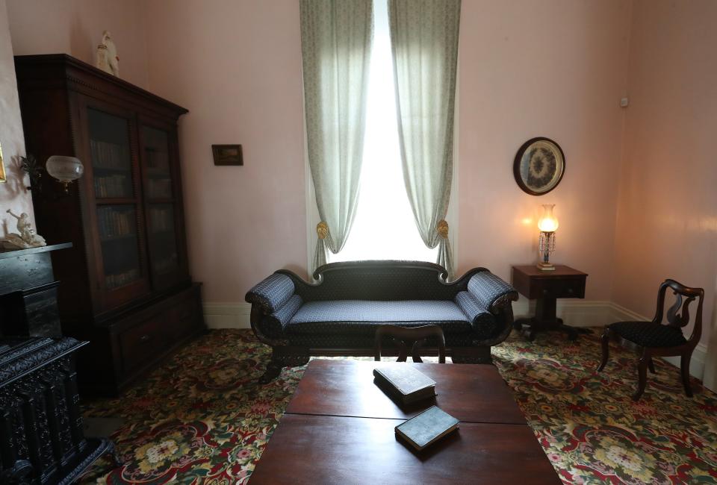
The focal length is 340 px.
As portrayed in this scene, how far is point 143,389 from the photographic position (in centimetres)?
253

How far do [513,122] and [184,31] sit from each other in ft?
11.1

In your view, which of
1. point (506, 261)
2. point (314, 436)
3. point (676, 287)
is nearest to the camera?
point (314, 436)

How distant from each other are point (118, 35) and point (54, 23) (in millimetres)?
699

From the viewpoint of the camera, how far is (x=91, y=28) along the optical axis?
9.26 ft

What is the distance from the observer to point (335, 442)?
1213 mm

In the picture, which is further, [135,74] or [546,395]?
[135,74]

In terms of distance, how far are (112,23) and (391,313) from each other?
353 cm

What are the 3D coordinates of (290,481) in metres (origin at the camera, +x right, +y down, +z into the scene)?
(-0.20, 0.73, 1.04)

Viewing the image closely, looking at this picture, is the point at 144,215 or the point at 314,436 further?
the point at 144,215

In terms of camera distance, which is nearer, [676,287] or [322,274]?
[676,287]

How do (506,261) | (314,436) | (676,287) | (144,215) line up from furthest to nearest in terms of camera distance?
(506,261)
(144,215)
(676,287)
(314,436)

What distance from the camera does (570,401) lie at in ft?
7.58

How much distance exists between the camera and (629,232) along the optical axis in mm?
3361

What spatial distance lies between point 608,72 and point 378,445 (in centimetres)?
396

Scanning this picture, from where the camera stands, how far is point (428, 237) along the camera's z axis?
3.46 metres

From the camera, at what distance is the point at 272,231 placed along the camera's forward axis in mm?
3605

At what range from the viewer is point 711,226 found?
8.14ft

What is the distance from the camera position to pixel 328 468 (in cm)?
110

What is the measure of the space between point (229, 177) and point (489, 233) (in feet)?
9.00

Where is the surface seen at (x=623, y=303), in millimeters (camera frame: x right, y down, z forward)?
(2649, 609, 3438)

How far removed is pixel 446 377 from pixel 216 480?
1251 millimetres

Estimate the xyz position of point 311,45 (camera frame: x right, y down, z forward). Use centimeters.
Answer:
(-45, -189, 330)
